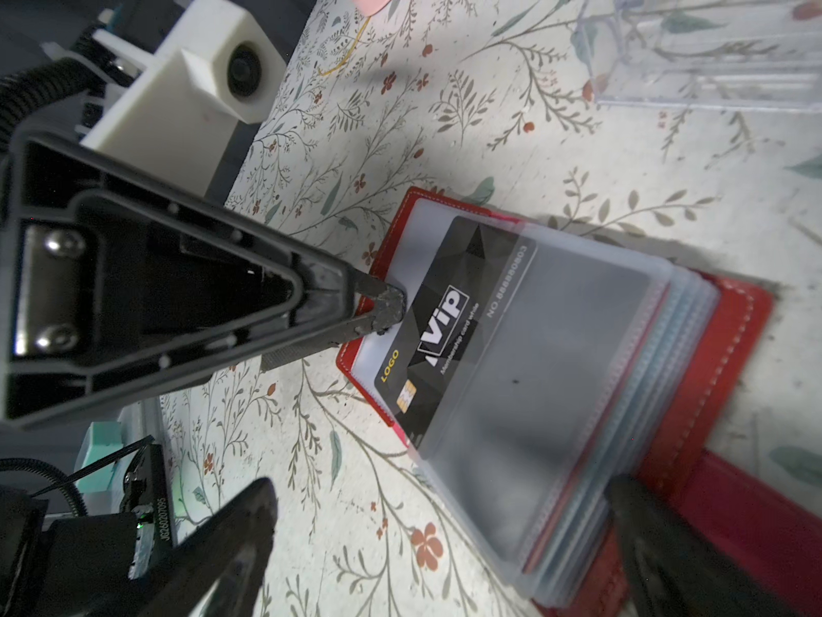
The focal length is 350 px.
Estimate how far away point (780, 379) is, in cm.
8.5
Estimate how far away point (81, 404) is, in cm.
7.9
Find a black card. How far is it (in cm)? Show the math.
Location: (481, 260)
Edge pixels: (398, 422), (498, 228)
Apparent size = sqrt((498 - 398)^2 + (422 - 228)^2) = 218 px
True size: about 8.2 cm
Distance from the camera = focal length * true size / apparent size = 350 * 8.2 / 218 = 13.2 cm
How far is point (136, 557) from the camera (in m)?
0.284
